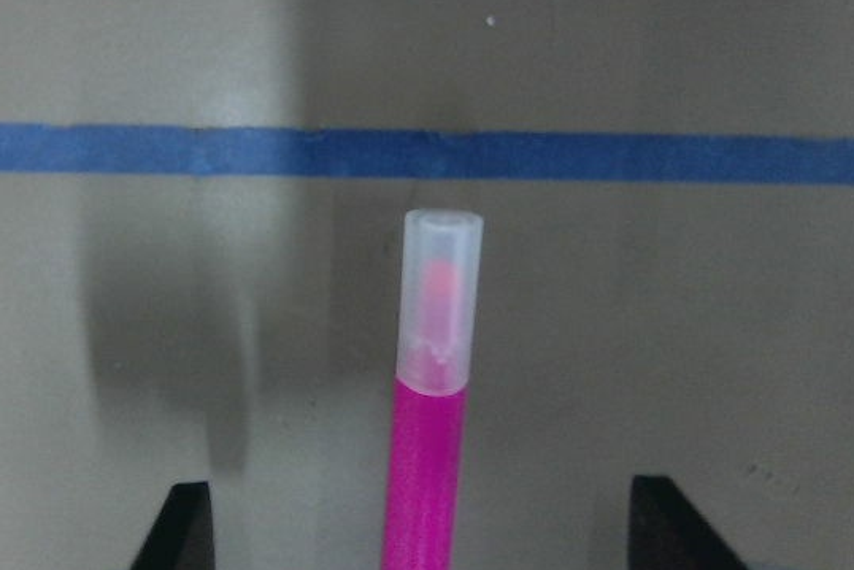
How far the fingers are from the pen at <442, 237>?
Something like 2.3 inches.
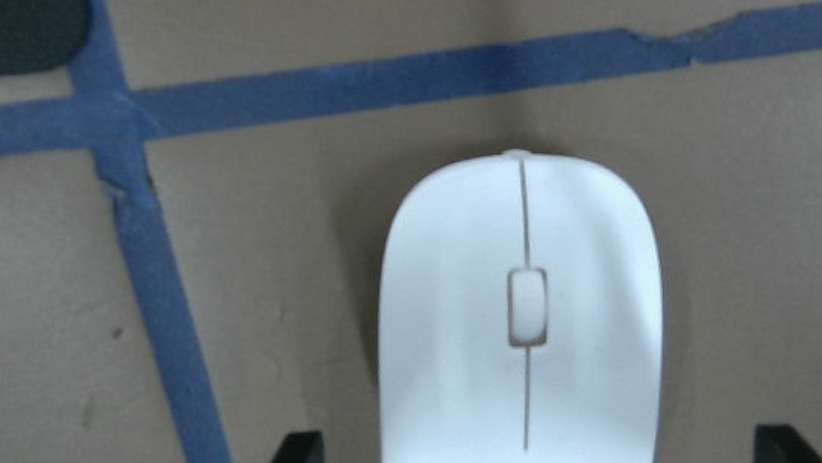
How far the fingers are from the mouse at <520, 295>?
Something like 1.8 inches.
